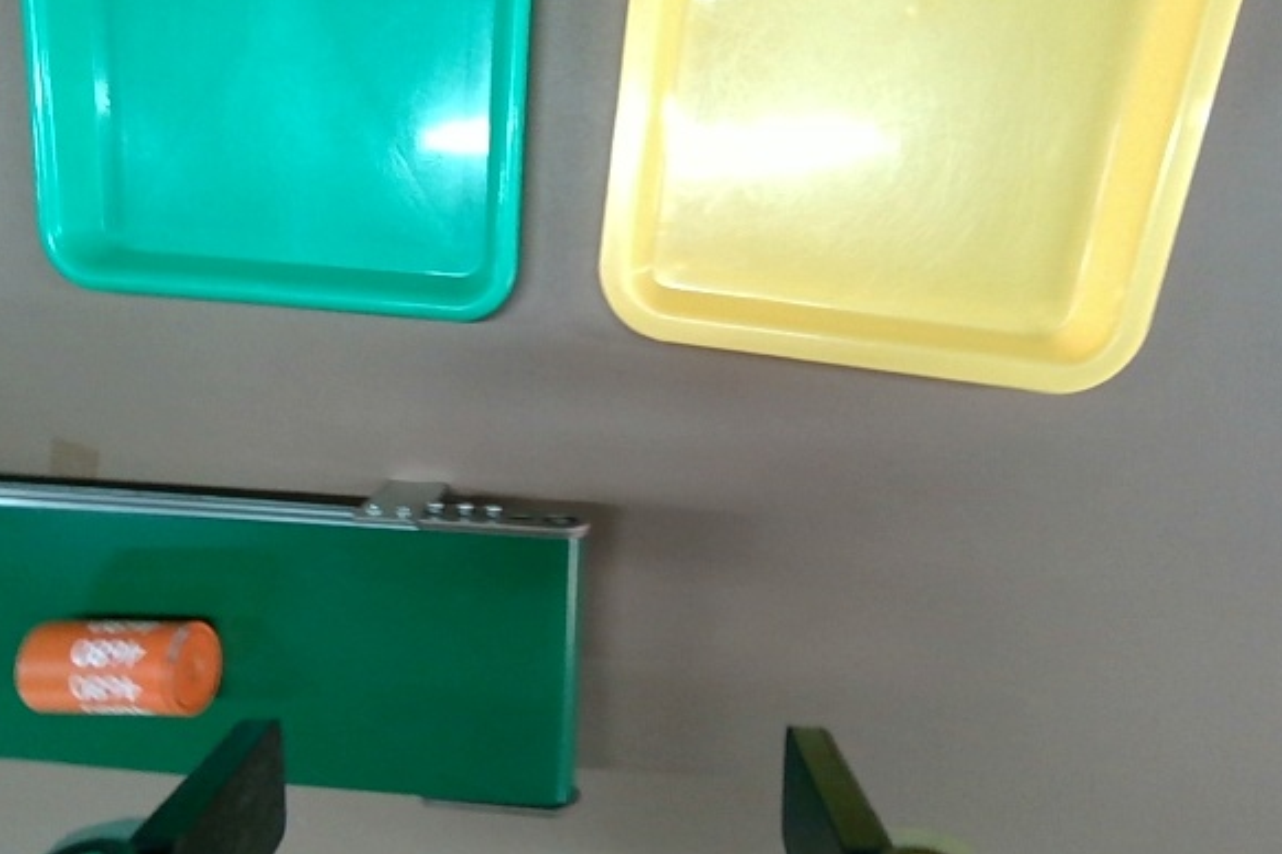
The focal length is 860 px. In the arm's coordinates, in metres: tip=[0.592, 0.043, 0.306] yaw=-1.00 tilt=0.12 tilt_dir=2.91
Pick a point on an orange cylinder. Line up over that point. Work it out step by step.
Orange cylinder: pixel (75, 665)
Spot straight below the gripper: (623, 433)
Error right in the image ≈ -0.263 m
Error up in the image ≈ -0.099 m
Image right, in the arm's axes = (cos(yaw), sin(yaw)) = (cos(-1.00), sin(-1.00)) = (0.540, -0.841)
Image up, in the arm's axes = (-sin(yaw), cos(yaw)) = (0.841, 0.540)
Move = error right × image right + error up × image up = -0.263 × (0.540, -0.841) + (-0.099) × (0.841, 0.540) = (-0.225, 0.168) m
Target = tip + move = (0.592, 0.043) + (-0.225, 0.168) = (0.367, 0.211) m
Length of the move = √((-0.225)² + 0.168²) = 0.281 m
Already lined up (within 0.02 m)? 0.281 ≥ 0.02, so no
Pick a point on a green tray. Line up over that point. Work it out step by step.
Green tray: pixel (276, 91)
Spot straight below the gripper: (623, 433)
Error right in the image ≈ -0.179 m
Error up in the image ≈ 0.180 m
Image right, in the arm's axes = (cos(yaw), sin(yaw)) = (cos(-1.00), sin(-1.00)) = (0.540, -0.841)
Image up, in the arm's axes = (-sin(yaw), cos(yaw)) = (0.841, 0.540)
Move = error right × image right + error up × image up = -0.179 × (0.540, -0.841) + 0.180 × (0.841, 0.540) = (0.055, 0.248) m
Target = tip + move = (0.592, 0.043) + (0.055, 0.248) = (0.647, 0.291) m
Length of the move = √(0.055² + 0.248²) = 0.254 m
Already lined up (within 0.02 m)? 0.254 ≥ 0.02, so no
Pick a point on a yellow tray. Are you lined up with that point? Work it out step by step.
Yellow tray: pixel (913, 124)
Spot straight below the gripper: (623, 433)
Error right in the image ≈ 0.143 m
Error up in the image ≈ 0.156 m
Image right, in the arm's axes = (cos(yaw), sin(yaw)) = (cos(-1.00), sin(-1.00)) = (0.540, -0.841)
Image up, in the arm's axes = (-sin(yaw), cos(yaw)) = (0.841, 0.540)
Move = error right × image right + error up × image up = 0.143 × (0.540, -0.841) + 0.156 × (0.841, 0.540) = (0.208, -0.036) m
Target = tip + move = (0.592, 0.043) + (0.208, -0.036) = (0.800, 0.007) m
Length of the move = √(0.208² + (-0.036)²) = 0.211 m
Lined up (within 0.02 m)? 0.211 ≥ 0.02, so no
